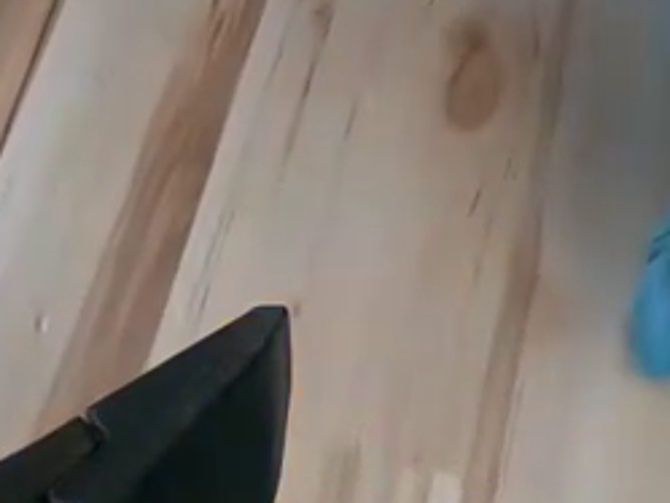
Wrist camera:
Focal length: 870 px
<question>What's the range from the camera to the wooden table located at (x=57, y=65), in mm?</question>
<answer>About 208 millimeters.</answer>
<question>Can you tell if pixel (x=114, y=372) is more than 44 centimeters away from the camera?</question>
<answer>nope</answer>
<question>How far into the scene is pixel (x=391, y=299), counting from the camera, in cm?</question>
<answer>I'd say 23.4 centimeters.</answer>
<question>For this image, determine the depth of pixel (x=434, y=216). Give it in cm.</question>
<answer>About 24.3 centimeters from the camera.</answer>
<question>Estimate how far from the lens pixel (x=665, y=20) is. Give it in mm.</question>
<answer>Maybe 291 millimeters.</answer>
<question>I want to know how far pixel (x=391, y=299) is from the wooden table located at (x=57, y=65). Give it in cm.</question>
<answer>Approximately 10.0 centimeters.</answer>
